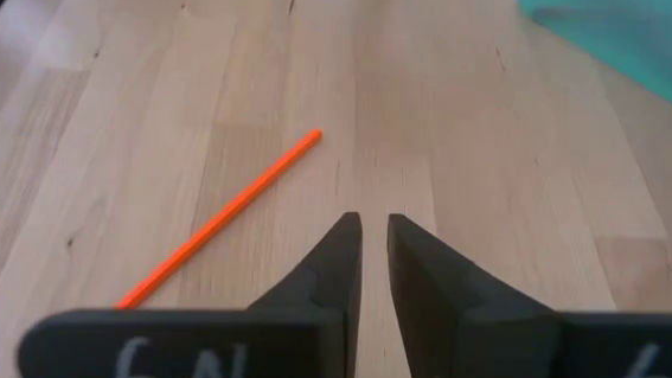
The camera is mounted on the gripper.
Would pulling the teal bin near (628, 6) to the right bring it closer to the centre of the photo?
(A) no (B) yes
A
Would the NumPy slice img[:, img.shape[1] // 2:] include the part of the teal bin near (628, 6)?
(A) no (B) yes
B
